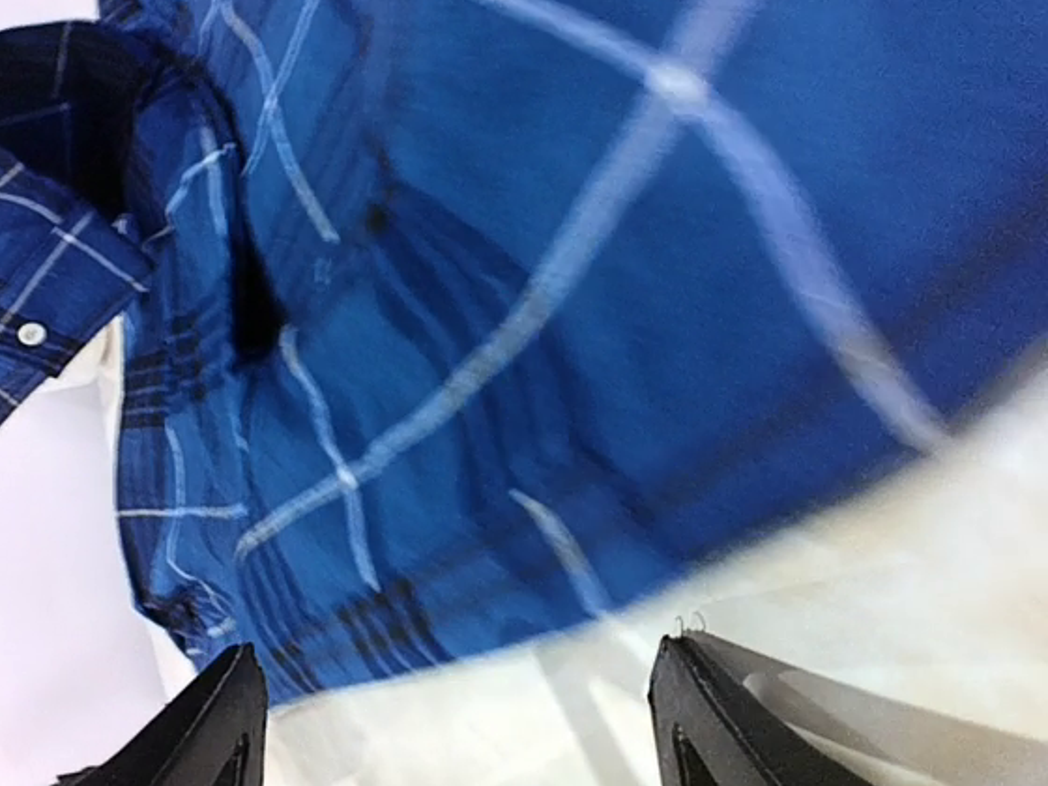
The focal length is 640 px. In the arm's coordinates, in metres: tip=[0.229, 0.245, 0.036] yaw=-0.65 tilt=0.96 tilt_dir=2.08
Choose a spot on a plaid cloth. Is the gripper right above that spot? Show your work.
Plaid cloth: at (543, 246)
Spot straight below the gripper: (575, 625)
Gap right in the image: about -0.003 m
Gap up in the image: about 0.068 m
Image right, in the arm's axes = (cos(yaw), sin(yaw)) = (cos(-0.65), sin(-0.65)) = (0.796, -0.605)
Image up, in the arm's axes = (-sin(yaw), cos(yaw)) = (0.605, 0.796)
Move = gap right * image right + gap up * image up = -0.003 * (0.796, -0.605) + 0.068 * (0.605, 0.796) = (0.039, 0.056) m
New position = tip + move = (0.229, 0.245) + (0.039, 0.056) = (0.268, 0.301) m
Distance to move = sqrt(0.039^2 + 0.056^2) = 0.068 m
Lined up (within 0.02 m)? 0.068 >= 0.02, so no
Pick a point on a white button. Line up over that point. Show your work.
White button: at (30, 334)
Spot straight below the gripper: (575, 625)
Gap right in the image: about -0.249 m
Gap up in the image: about 0.050 m
Image right, in the arm's axes = (cos(yaw), sin(yaw)) = (cos(-0.65), sin(-0.65)) = (0.796, -0.605)
Image up, in the arm's axes = (-sin(yaw), cos(yaw)) = (0.605, 0.796)
Move = gap right * image right + gap up * image up = -0.249 * (0.796, -0.605) + 0.050 * (0.605, 0.796) = (-0.168, 0.190) m
New position = tip + move = (0.229, 0.245) + (-0.168, 0.190) = (0.061, 0.435) m
Distance to move = sqrt((-0.168)^2 + 0.190^2) = 0.254 m
Lined up before the move (within 0.02 m)? 0.254 >= 0.02, so no
